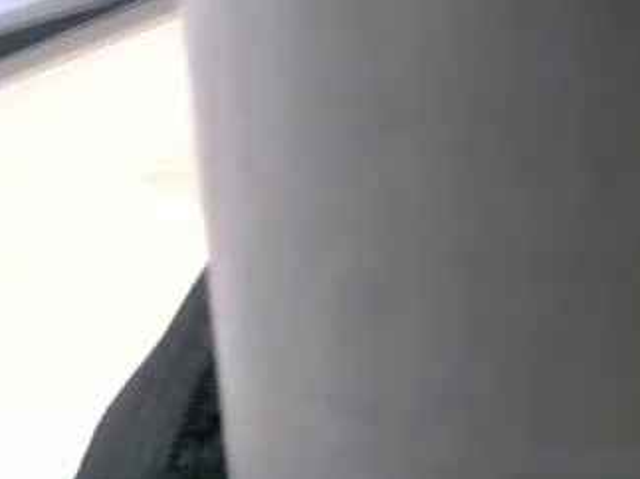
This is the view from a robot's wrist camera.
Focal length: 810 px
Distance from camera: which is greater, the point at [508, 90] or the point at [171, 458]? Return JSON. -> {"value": "point at [171, 458]"}
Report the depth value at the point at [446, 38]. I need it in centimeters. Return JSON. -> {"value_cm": 4.2}
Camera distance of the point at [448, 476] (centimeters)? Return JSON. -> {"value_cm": 5.6}
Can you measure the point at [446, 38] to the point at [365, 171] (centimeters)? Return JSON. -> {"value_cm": 0.9}
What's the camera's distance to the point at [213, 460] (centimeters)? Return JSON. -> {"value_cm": 6.5}
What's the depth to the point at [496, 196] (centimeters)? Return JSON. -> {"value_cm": 4.7}
